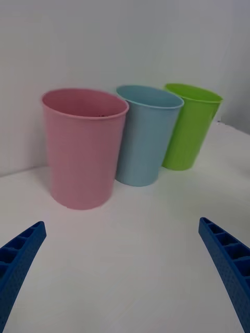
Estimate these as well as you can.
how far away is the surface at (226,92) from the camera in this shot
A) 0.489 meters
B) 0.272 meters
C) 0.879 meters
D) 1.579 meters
C) 0.879 meters
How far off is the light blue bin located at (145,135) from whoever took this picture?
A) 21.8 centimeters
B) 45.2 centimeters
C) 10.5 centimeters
B) 45.2 centimeters
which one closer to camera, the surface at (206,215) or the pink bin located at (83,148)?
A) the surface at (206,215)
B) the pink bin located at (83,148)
B) the pink bin located at (83,148)
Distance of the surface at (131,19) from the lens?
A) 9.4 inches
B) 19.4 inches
B) 19.4 inches
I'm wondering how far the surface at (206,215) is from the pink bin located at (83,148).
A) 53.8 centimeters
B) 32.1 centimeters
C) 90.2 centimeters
B) 32.1 centimeters
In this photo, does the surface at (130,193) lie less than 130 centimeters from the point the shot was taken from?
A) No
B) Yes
B) Yes
